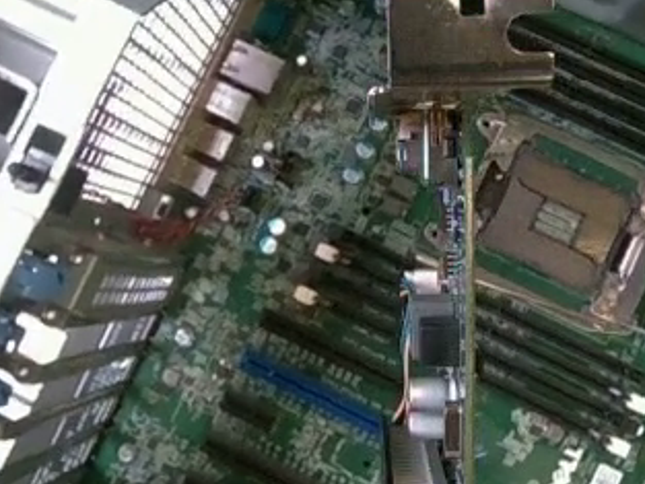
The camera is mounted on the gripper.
From the viewpoint of this photo, pixel (108, 229) is 30.2 centimeters away.
From the viewpoint of this photo, pixel (40, 462) is 31.3 centimeters away.
From the viewpoint of this photo, pixel (194, 155) is 36.2 centimeters away.
From the viewpoint of this photo, pixel (538, 256) is 35.7 centimeters away.
From the viewpoint of this photo, pixel (238, 66) is 34.9 centimeters away.
